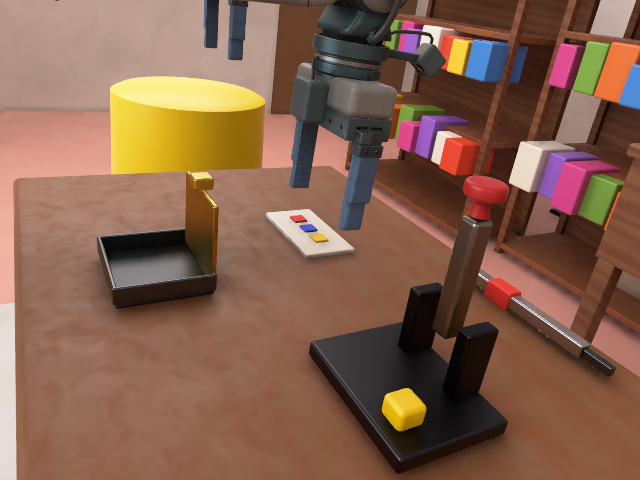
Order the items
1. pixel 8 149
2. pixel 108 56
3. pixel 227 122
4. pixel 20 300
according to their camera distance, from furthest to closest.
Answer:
pixel 108 56
pixel 8 149
pixel 227 122
pixel 20 300

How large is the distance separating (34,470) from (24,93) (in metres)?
4.425

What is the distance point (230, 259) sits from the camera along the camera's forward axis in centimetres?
69.3

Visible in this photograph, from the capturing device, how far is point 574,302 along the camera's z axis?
2388mm

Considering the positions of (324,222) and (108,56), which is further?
(108,56)

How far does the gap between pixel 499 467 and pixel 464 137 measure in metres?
2.447

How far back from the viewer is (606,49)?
2109 mm

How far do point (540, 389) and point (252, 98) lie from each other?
3.338ft

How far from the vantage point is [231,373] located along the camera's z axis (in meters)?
0.494

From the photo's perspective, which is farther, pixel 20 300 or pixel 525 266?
pixel 525 266

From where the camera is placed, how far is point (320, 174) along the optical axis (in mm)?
1061

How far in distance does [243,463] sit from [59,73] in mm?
4454

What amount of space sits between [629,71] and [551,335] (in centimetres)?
185.2

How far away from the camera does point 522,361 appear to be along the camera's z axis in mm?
569

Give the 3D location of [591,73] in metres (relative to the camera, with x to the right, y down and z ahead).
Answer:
(1.134, -0.695, 2.175)

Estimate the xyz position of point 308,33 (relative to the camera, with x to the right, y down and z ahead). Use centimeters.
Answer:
(-10.8, -193.5, 487.9)

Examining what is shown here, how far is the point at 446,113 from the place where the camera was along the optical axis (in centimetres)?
314.9

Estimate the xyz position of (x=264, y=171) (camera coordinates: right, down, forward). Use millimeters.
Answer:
(-110, -136, 1034)

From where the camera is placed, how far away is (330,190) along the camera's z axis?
983 mm

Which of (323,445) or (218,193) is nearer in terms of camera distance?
(323,445)

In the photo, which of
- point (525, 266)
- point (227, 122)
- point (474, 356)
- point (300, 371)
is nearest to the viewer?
point (474, 356)

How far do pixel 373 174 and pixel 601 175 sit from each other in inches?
81.66

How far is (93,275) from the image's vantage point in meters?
0.617
